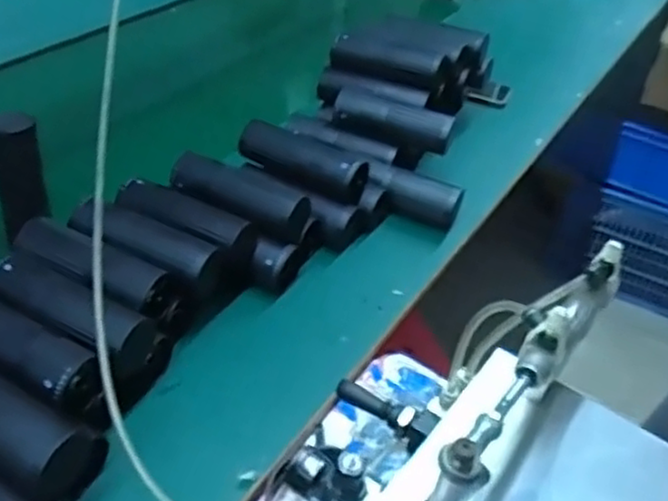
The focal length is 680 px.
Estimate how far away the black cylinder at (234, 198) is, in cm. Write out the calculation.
Opposite edges: (174, 164), (306, 226)
Actual size ~ 16.7 cm
Size in the image = sqrt((306 - 174)**2 + (226 - 164)**2) = 146 px
Depth = focal length * actual size / size in the image = 680 * 16.7 / 146 = 77.8 cm
